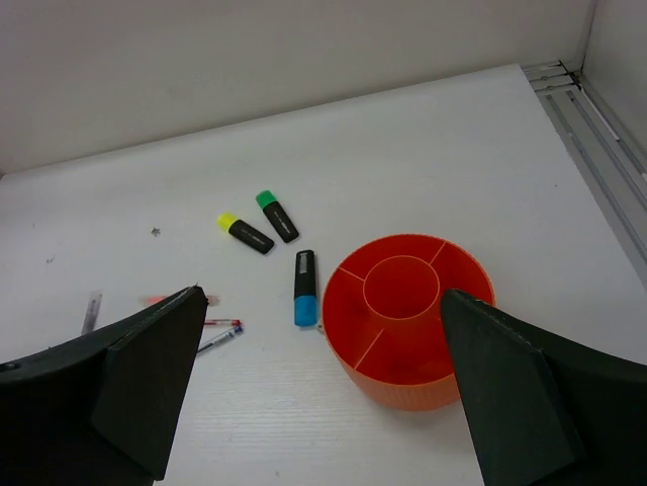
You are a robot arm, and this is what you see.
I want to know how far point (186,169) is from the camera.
72.0 cm.
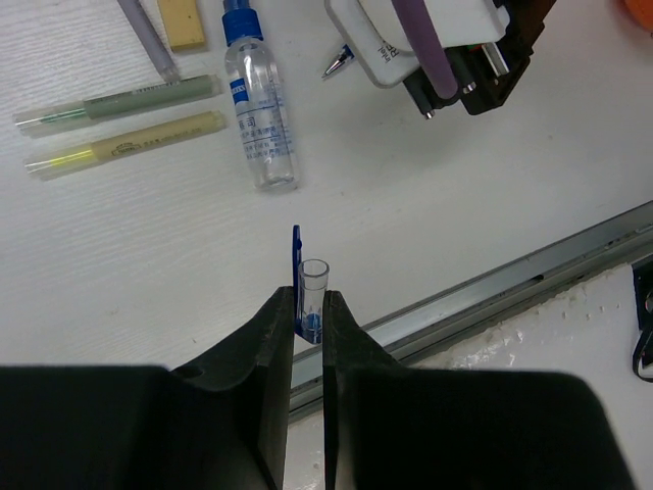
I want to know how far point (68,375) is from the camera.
3.4 cm.
